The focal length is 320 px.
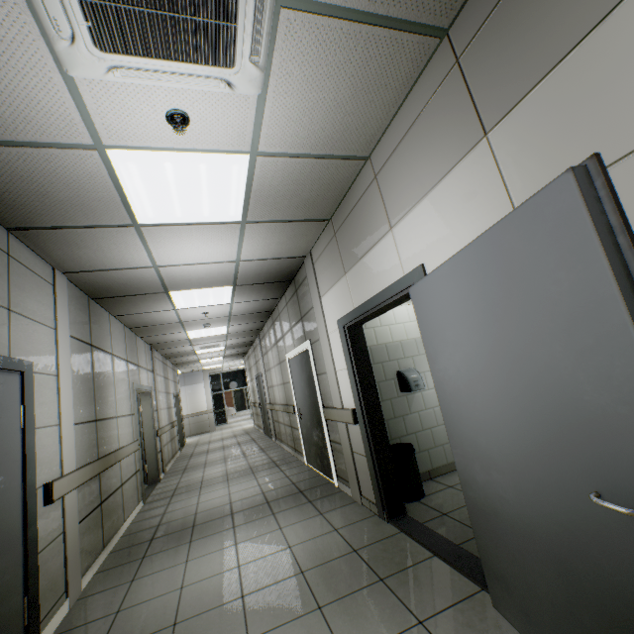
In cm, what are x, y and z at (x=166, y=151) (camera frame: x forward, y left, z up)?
(223, 106, 117)

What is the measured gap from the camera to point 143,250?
3.47 meters

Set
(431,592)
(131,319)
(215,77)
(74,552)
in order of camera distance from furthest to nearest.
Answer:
(131,319) → (74,552) → (431,592) → (215,77)

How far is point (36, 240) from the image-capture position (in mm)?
2914

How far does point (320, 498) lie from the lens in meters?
4.27

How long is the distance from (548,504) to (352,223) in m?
2.61

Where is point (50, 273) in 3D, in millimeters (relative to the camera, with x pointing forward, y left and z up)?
(3383, 2849, 460)

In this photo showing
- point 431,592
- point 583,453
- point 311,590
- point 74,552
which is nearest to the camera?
point 583,453

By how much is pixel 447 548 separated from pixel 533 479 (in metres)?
1.63

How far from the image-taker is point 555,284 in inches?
45.3

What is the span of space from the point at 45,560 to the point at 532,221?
13.6ft

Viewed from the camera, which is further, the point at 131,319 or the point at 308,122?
the point at 131,319

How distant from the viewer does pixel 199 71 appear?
1.67m

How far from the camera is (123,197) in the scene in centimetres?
261

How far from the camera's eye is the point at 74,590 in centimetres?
297

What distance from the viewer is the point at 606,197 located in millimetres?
996

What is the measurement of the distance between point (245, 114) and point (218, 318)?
544 centimetres

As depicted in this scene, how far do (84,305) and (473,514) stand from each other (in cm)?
488

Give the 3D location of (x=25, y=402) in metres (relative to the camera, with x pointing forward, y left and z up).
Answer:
(2.59, 2.38, -0.70)

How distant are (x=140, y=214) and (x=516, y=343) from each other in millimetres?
3044

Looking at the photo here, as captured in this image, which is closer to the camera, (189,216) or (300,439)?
(189,216)

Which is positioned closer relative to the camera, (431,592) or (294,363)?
(431,592)

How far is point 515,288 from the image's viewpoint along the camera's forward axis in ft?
4.37
